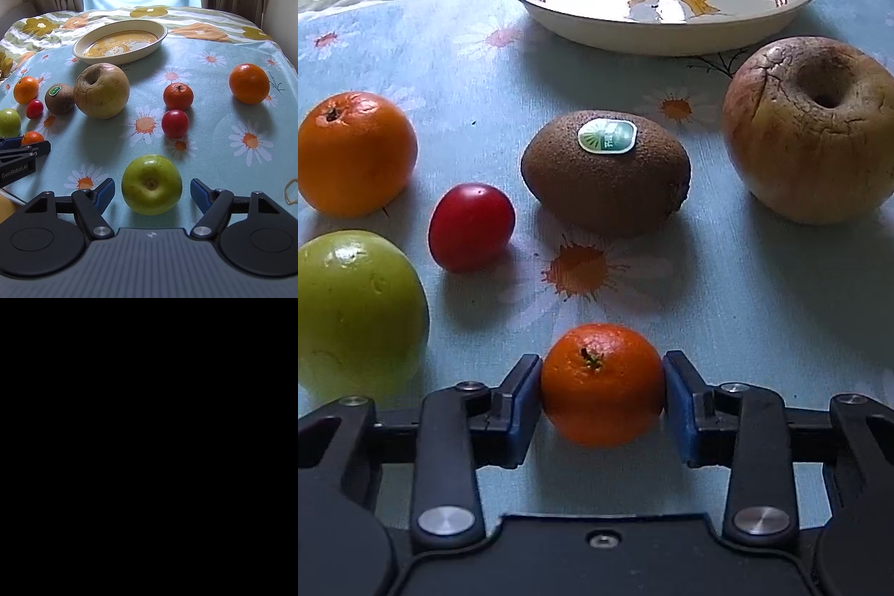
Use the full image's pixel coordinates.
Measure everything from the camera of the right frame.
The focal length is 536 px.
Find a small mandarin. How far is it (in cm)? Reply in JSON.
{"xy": [603, 383], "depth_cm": 12.8}
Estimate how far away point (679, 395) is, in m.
0.115
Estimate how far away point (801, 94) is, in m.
0.165
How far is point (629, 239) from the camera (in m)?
0.201
